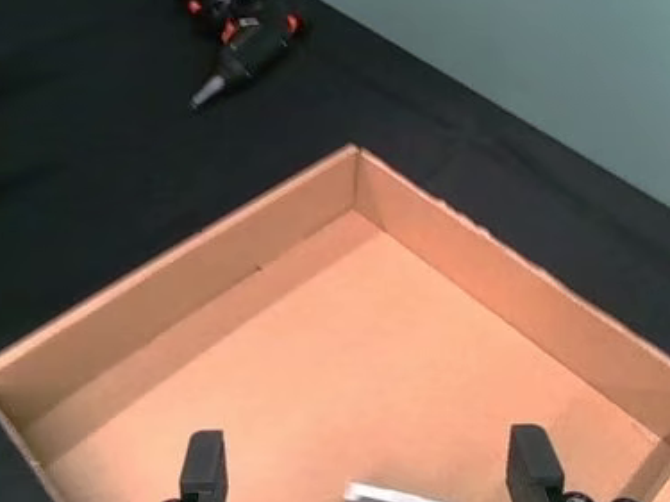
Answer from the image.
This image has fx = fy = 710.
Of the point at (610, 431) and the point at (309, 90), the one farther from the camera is the point at (309, 90).
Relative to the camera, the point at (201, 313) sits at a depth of 328 millimetres.
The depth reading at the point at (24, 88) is 439 millimetres.
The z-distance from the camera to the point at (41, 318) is 323 millimetres.
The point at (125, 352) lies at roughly 308 millimetres from the camera.
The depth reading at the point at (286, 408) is 300 millimetres.
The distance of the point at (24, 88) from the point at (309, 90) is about 184 millimetres.
